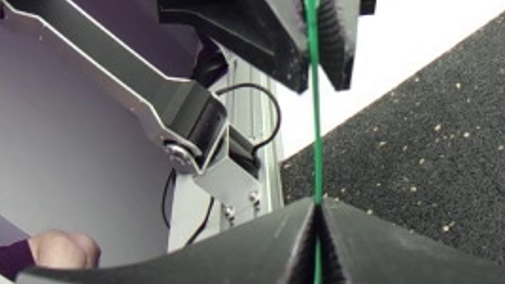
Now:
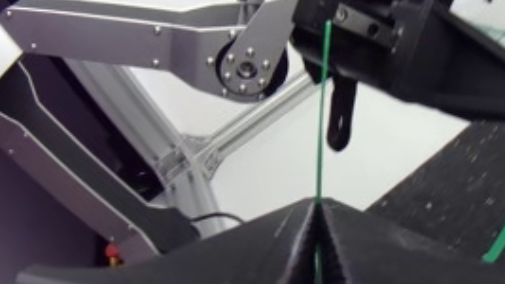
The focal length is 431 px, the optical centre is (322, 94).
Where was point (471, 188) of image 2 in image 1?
[504, 71]
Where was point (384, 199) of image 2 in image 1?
[416, 76]
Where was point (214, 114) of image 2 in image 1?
out of view
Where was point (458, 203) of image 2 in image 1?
[487, 86]
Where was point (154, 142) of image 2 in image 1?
hidden
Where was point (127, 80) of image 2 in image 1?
out of view
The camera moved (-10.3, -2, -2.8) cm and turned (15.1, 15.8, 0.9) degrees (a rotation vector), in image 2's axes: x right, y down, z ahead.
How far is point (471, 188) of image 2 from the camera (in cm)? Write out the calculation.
In image 1: (504, 71)
Lens distortion: too large to triangulate
Depth by eye ≈ 45.8 cm
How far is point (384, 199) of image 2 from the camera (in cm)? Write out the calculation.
In image 1: (416, 76)
Lens distortion: small
With the camera's turn undone = (416, 76) rotated by (-15.1, -15.8, -0.9) degrees = (296, 191)
Disparity in x = 296 - 384 = -88 px
Pixels from centre = 296 - 322 = -26 px
Depth = (focal length * move right - pixels from centre * move ahead) / disparity = (431 * (-10.3) - (-26) * (-2.8)) / (-88) = (-4439.3 - 72.8) / (-88) = -4512.1 / (-88) = 51.3 cm
